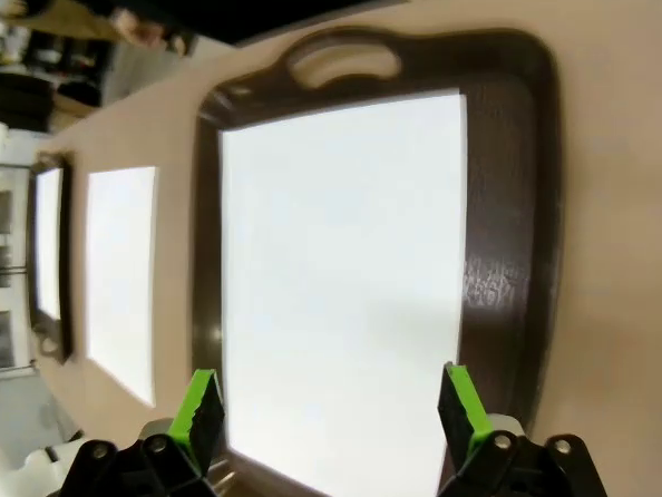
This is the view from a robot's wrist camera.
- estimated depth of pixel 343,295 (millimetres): 273
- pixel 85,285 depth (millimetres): 554
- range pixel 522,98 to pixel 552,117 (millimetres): 29
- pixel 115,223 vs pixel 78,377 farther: pixel 78,377
